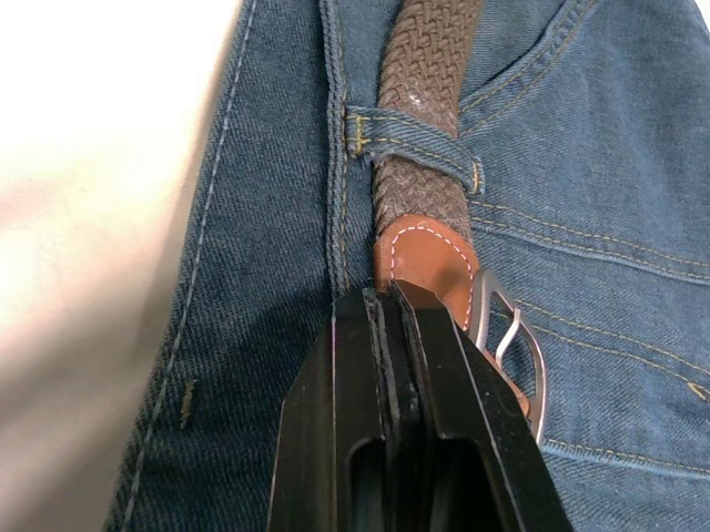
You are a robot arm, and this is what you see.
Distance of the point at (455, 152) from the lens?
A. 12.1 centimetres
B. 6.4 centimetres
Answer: A.
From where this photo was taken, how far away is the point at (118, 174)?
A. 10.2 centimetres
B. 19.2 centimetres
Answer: A.
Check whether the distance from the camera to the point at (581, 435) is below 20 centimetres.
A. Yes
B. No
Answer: A.
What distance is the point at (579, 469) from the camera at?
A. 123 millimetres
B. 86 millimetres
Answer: A.
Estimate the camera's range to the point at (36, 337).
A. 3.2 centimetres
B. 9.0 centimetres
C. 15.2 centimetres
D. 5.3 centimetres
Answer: B.
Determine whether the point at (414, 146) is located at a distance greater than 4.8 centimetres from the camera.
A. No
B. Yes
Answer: B.
